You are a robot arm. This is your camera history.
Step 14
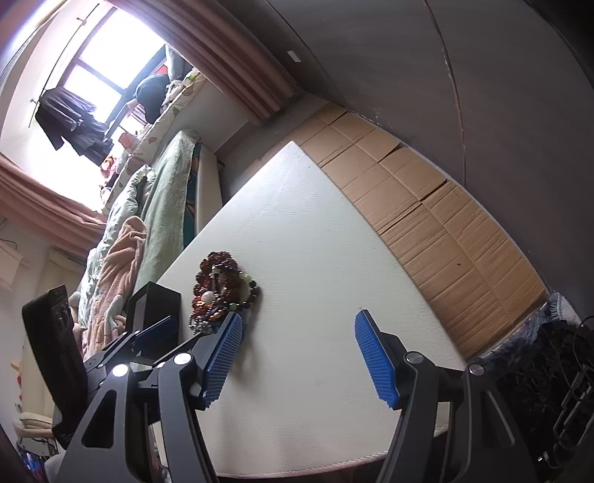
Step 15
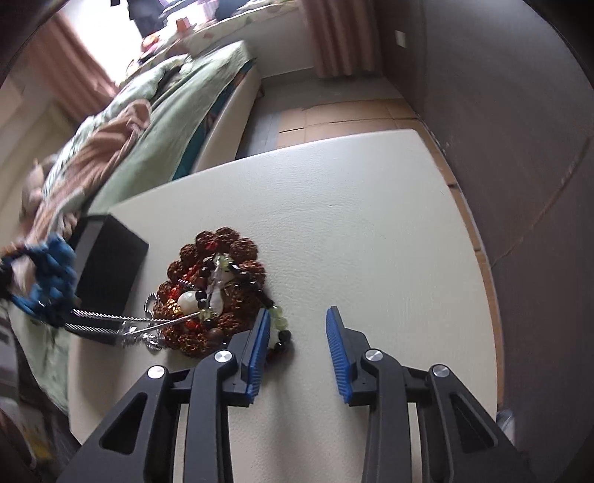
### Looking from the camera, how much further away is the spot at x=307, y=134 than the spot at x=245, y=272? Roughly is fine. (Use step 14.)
89 centimeters

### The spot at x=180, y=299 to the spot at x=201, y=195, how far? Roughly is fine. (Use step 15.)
12 centimeters

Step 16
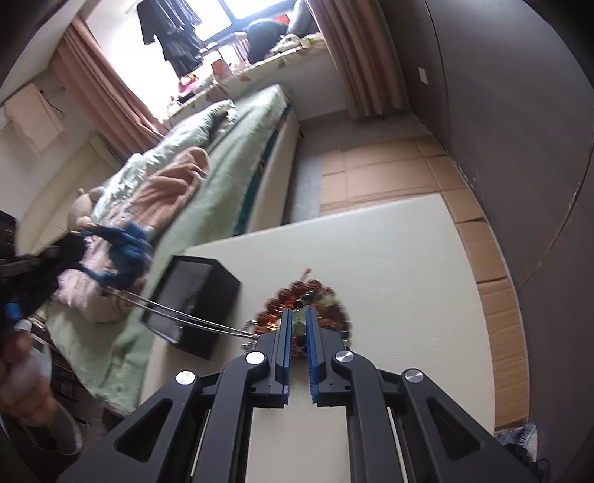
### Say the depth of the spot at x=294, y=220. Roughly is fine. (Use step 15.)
17 centimeters

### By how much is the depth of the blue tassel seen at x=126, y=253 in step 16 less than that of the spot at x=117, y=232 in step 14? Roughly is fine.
64 centimeters

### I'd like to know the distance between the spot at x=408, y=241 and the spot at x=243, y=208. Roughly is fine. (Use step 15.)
13 centimeters

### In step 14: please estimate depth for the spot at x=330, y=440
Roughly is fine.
13 centimeters

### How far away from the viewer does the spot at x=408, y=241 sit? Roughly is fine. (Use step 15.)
14 centimeters

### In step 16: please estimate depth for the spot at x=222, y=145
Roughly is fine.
75 centimeters

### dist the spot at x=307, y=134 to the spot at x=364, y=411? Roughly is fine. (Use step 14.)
128 centimeters

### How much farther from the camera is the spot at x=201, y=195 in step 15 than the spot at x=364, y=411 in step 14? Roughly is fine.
9 centimeters

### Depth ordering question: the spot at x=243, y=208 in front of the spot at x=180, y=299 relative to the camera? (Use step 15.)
Nope

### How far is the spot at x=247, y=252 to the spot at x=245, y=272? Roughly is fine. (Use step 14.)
3 centimeters

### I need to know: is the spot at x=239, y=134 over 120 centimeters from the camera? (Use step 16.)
Nope

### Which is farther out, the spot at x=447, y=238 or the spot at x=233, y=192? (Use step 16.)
The spot at x=233, y=192

